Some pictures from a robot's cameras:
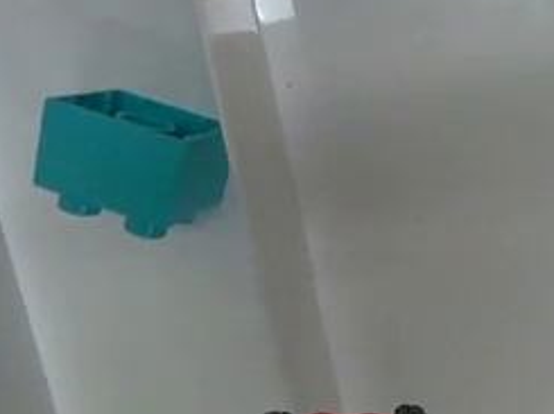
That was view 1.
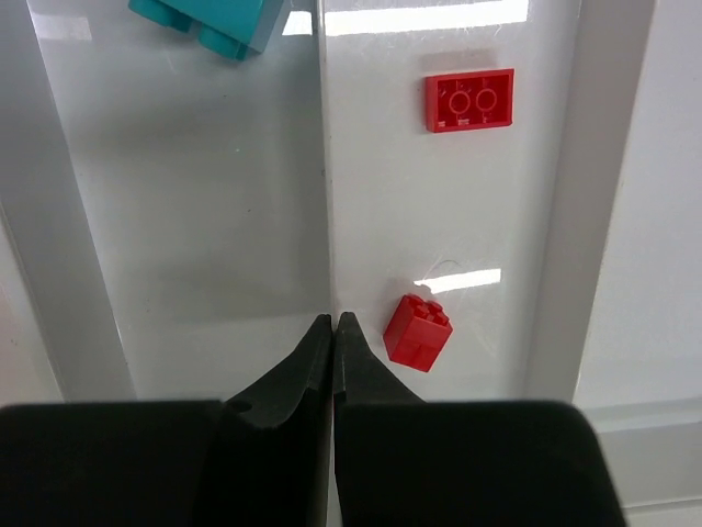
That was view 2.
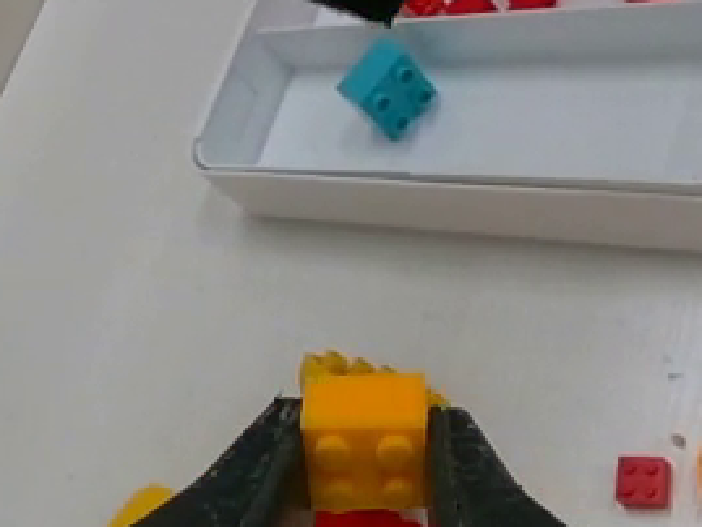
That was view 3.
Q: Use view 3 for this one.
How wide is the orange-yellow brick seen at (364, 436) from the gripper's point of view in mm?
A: 15mm
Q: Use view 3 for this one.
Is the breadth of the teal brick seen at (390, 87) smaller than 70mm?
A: yep
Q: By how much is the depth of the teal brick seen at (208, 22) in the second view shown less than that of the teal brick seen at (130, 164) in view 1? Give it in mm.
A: 94mm
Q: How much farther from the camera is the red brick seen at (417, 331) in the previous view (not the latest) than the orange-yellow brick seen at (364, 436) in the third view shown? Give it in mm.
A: 22mm
